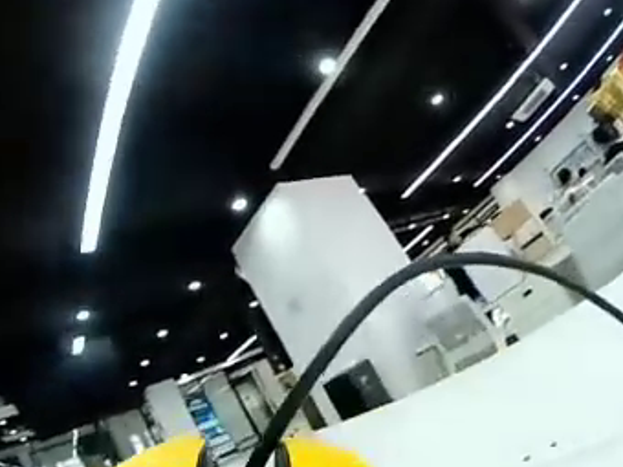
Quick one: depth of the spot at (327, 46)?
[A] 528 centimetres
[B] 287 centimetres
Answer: B
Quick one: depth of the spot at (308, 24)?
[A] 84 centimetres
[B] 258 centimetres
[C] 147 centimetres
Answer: B
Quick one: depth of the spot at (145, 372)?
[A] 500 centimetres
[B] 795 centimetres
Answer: A
